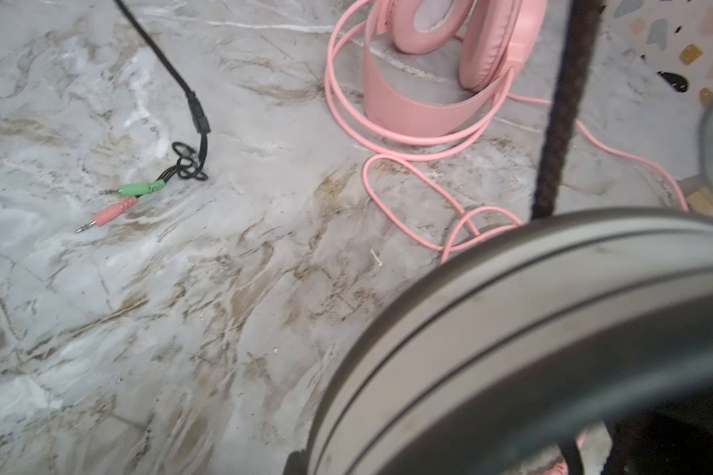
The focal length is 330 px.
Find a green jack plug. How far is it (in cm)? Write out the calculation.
Location: (138, 190)
Opposite edges: (119, 192), (164, 185)
Span in pixels = √((164 − 119)² + (192 − 185)²) = 46 px
Real span ≈ 3.6 cm
Depth = focal length × real span ÷ span in pixels = 330 × 3.6 ÷ 46 = 25.8 cm
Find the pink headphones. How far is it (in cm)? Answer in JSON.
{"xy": [498, 41], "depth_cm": 30.7}
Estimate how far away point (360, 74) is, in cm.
36.9
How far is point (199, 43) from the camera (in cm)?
35.6
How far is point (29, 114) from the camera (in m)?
0.293
